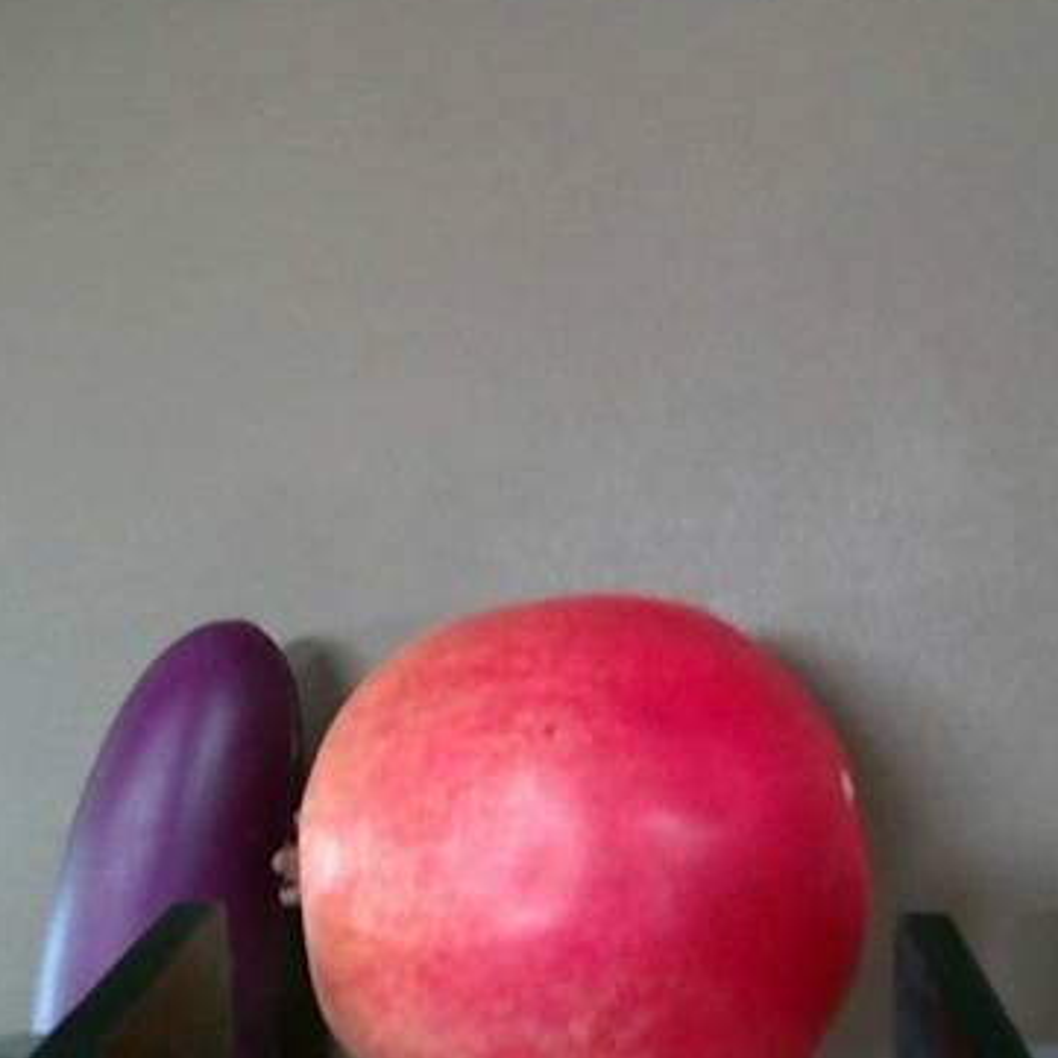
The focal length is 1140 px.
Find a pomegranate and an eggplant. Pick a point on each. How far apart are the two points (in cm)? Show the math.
Pomegranate: at (584, 854), depth ~ 13.5 cm
Eggplant: at (191, 789), depth ~ 19.0 cm
Offset in the image plane ~ 6.9 cm
Depth offset = 19.0 - 13.5 = 5.5 cm
Straight-line distance = sqrt(offset in the image plane**2 + depth offset**2) = sqrt(6.9**2 + 5.5**2) = 8.8 cm
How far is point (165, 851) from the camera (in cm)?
18.6
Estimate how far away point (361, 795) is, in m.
0.145
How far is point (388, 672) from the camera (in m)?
0.159
